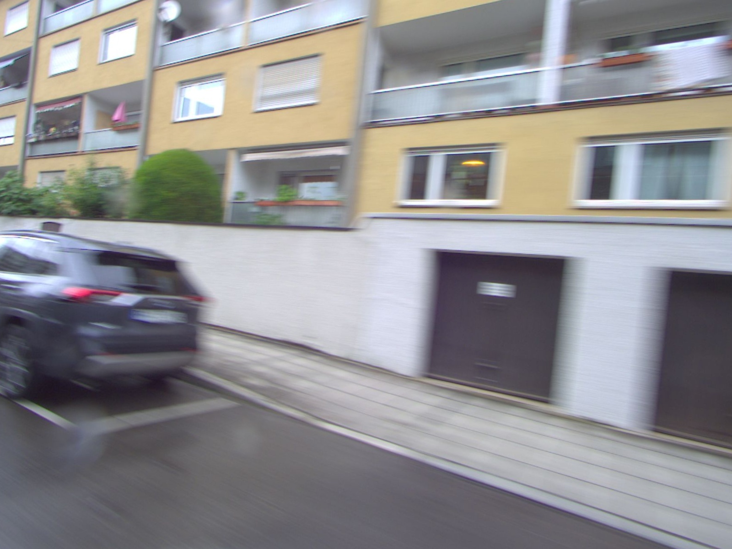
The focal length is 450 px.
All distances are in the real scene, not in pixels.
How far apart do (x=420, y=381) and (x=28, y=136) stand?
2288 cm

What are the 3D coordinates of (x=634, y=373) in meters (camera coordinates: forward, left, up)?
(6.03, -3.47, -1.23)

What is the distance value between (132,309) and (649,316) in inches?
244

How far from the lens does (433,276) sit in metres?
7.67

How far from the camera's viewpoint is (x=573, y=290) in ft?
21.5

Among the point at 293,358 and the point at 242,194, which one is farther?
the point at 242,194

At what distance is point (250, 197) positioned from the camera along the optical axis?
49.6 ft

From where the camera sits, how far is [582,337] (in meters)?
6.36

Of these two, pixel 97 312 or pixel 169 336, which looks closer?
pixel 97 312

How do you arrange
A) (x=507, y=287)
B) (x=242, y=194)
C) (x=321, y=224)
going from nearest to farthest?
(x=507, y=287)
(x=321, y=224)
(x=242, y=194)

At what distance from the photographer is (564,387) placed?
6.40 m

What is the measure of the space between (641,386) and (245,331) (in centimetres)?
686

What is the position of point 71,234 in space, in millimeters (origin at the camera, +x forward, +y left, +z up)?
(12595, 8503, 1113)

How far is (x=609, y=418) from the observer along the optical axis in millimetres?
6124

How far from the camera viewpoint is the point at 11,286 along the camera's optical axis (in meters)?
4.61

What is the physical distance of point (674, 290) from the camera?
616 centimetres

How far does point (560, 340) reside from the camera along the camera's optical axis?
6.69m

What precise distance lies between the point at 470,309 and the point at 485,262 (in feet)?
2.50

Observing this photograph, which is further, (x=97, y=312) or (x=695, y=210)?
(x=695, y=210)

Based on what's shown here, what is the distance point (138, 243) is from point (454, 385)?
846cm

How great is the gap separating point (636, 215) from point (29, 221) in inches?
651

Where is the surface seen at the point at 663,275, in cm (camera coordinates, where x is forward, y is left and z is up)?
(620, -391, -1)

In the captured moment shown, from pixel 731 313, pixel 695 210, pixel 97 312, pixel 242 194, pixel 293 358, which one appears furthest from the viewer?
pixel 242 194
